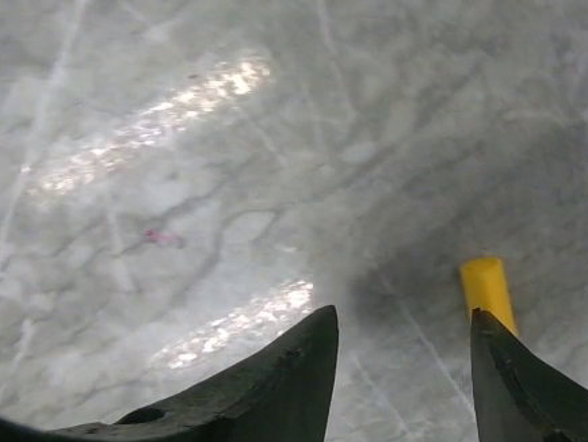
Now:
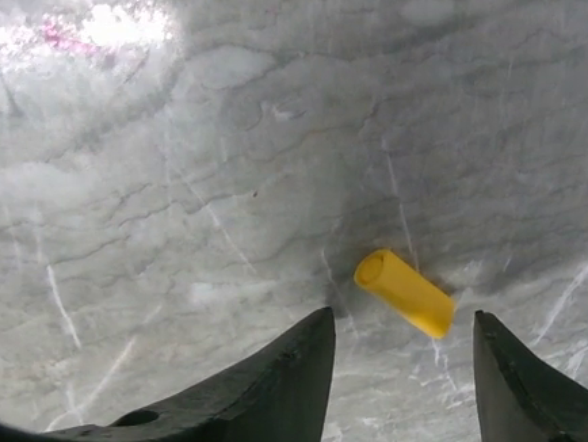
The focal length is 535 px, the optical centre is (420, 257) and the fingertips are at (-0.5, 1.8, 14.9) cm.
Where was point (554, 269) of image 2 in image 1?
[567, 334]
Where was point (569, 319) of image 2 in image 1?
out of view
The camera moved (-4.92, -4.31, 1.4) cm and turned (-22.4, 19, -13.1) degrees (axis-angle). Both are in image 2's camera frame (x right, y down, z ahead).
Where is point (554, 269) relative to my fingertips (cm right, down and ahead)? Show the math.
In image 1: (567, 334)
Lens distortion: small
Corrected for the turn = (567, 334) rotated by (22.4, -19, 13.1) degrees = (389, 133)
Disparity in x = 389 - 554 = -165 px
Pixels from centre = 389 - 420 = -31 px
Depth = (focal length × move right - pixels from centre × move ahead) / disparity = (535 × (-4.92) - (-31) × 1.4) / (-165) = (-2632.2 - (-43.4)) / (-165) = -2588.8 / (-165) = 15.7 cm
Right of the camera = (x - centre x) × depth / focal length = (554 - 420) × 15.7 / 535 = 3.9 cm
Down from the camera = (y - centre y) × depth / focal length = (269 - 257) × 15.7 / 535 = 0.4 cm
Offset = (right, down, depth) - fingertips = (3.9, 0.4, 15.7) - (-0.5, 1.8, 14.9) = (4.4, -1.4, 0.8) cm
If I closed now, would that point be between the fingertips? no
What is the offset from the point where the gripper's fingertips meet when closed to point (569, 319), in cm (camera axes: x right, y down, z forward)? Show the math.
In image 1: out of view, so can't triangulate
Depth ≈ 17.6 cm
Right of the camera = (x - centre x) × depth / focal length = (569 - 420) × 17.6 / 535 = 4.9 cm
Down from the camera = (y - centre y) × depth / focal length = (319 - 257) × 17.6 / 535 = 2.0 cm
Offset = (right, down, depth) - fingertips = (4.9, 2.0, 17.6) - (-0.5, 1.8, 14.9) = (5.4, 0.2, 2.7) cm
If I closed now, would that point be between the fingertips? no
